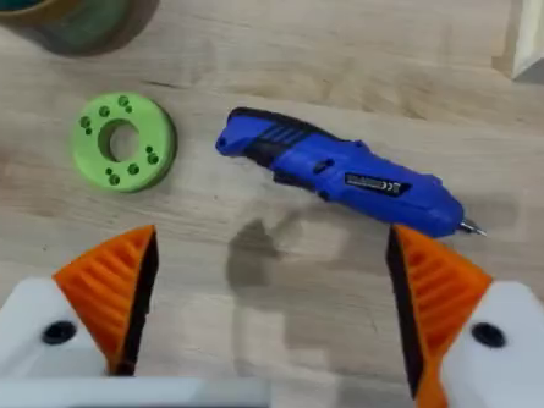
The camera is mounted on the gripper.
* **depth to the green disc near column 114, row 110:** 38.7 centimeters
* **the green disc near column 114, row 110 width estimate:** 9.0 centimeters
